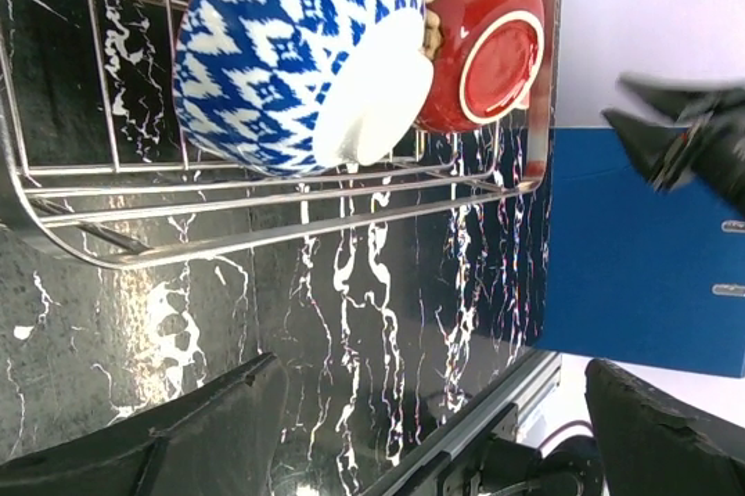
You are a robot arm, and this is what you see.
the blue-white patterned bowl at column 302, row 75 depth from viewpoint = 17.5 centimeters
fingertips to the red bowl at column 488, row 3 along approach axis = 18.6 centimeters
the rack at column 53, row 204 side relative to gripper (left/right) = Left
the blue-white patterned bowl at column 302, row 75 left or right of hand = Left
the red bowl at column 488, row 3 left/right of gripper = Right
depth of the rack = 20.6 centimeters
